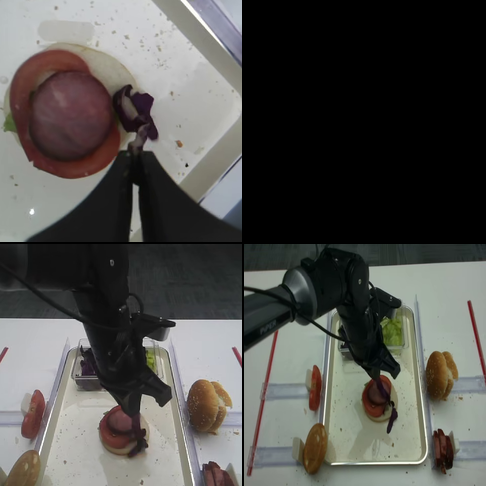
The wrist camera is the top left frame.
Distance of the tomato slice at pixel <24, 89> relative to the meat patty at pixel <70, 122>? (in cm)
Approximately 3.6 cm.
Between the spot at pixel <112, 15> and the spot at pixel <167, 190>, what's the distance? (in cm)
Close to 15.2 cm.
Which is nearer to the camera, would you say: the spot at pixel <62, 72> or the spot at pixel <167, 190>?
Looks like the spot at pixel <167, 190>.
